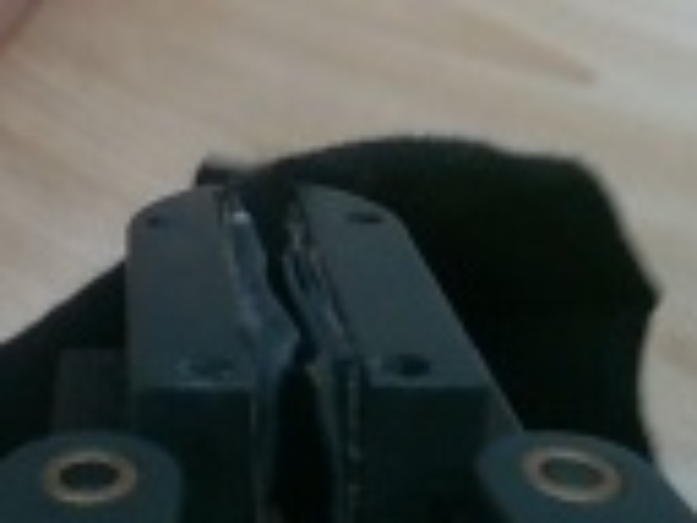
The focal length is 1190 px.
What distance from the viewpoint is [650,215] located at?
10.07 inches

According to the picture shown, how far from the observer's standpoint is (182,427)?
0.256ft

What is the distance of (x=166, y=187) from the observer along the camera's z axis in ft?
0.832

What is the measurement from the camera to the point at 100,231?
0.814 ft

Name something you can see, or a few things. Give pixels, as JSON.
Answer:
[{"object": "black cloth", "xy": [525, 253]}]

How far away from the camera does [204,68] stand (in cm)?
26.8

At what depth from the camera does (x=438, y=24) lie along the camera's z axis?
27.6cm

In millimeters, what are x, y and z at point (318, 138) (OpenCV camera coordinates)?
(-7, -27, 261)

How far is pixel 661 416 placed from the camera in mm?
236

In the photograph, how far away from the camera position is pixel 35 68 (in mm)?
266
